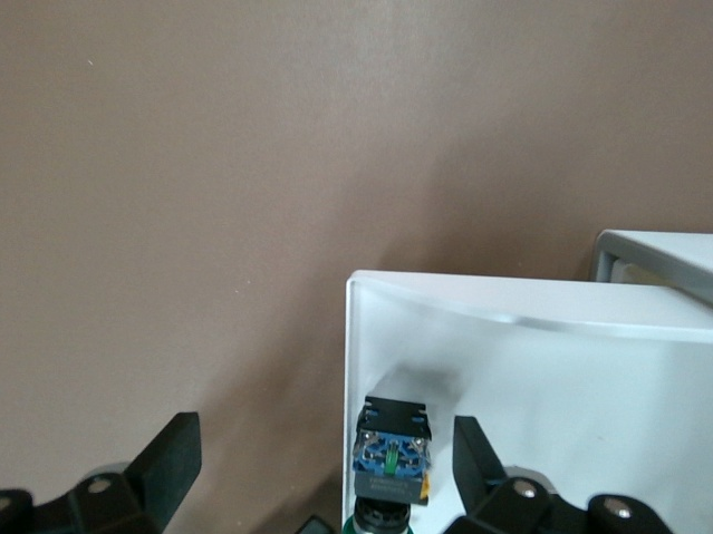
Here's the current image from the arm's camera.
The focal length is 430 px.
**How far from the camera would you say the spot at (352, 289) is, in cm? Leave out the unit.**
19.1

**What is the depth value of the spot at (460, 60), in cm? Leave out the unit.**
24.8

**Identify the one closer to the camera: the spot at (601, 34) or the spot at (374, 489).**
spot at (374, 489)

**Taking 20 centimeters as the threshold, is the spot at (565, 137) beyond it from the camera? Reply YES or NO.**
YES.

